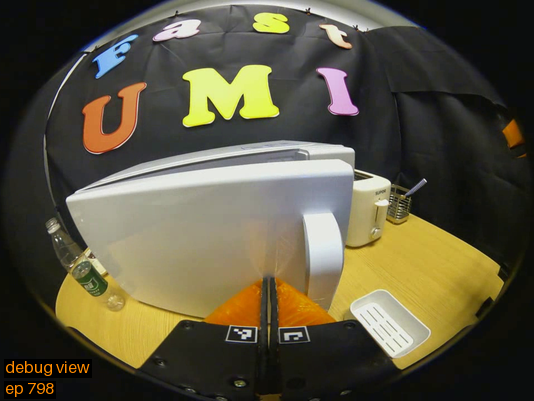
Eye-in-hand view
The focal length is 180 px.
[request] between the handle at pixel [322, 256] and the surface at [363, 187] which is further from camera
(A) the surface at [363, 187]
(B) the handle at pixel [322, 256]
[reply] A
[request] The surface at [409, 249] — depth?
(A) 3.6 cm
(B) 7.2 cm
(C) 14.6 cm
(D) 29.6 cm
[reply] D
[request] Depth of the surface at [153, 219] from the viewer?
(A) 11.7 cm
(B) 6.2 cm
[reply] A
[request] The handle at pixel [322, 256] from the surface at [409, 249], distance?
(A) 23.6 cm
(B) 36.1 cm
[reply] B
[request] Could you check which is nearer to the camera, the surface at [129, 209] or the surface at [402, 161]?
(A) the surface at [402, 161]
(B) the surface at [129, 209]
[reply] B
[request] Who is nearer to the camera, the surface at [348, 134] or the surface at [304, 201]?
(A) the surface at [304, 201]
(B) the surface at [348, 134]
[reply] A
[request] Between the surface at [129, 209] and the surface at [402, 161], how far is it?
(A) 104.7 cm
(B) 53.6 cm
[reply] A
